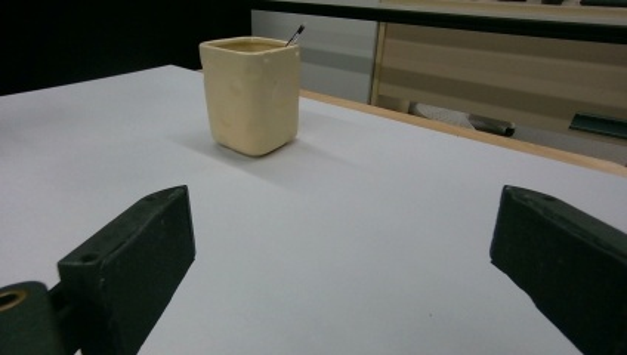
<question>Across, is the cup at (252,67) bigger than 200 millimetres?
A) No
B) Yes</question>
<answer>A</answer>
